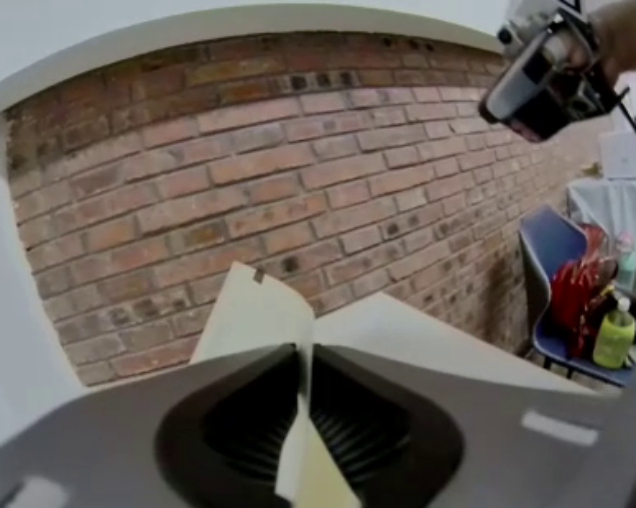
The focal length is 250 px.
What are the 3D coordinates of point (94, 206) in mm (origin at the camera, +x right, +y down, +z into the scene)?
(-462, -89, 389)

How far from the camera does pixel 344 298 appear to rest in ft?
2.063

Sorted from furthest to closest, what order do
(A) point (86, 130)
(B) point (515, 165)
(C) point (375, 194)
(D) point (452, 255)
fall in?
1. (B) point (515, 165)
2. (D) point (452, 255)
3. (C) point (375, 194)
4. (A) point (86, 130)

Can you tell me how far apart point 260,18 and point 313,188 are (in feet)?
1.261

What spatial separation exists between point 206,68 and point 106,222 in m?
0.406

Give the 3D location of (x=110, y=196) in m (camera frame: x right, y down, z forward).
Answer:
(-0.426, -0.111, 0.400)

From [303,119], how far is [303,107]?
29 millimetres

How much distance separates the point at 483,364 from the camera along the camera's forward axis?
346 millimetres

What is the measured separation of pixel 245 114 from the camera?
0.475 m

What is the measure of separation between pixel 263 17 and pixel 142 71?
291mm

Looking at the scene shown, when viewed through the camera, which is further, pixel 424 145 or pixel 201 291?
pixel 424 145

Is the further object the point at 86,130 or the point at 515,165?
the point at 515,165

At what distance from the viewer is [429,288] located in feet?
2.415

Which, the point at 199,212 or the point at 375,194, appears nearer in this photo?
the point at 199,212

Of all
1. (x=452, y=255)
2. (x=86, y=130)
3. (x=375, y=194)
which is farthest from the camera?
(x=452, y=255)

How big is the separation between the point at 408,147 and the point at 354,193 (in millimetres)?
226

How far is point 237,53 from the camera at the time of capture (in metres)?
0.440

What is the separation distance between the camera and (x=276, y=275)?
0.556 metres

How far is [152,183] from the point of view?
16.87 inches

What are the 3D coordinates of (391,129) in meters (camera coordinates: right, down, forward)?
(0.208, -0.336, 0.614)

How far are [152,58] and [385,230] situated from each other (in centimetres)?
70.8

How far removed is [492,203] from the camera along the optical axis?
812 millimetres

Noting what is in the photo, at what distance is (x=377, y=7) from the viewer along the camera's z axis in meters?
0.393
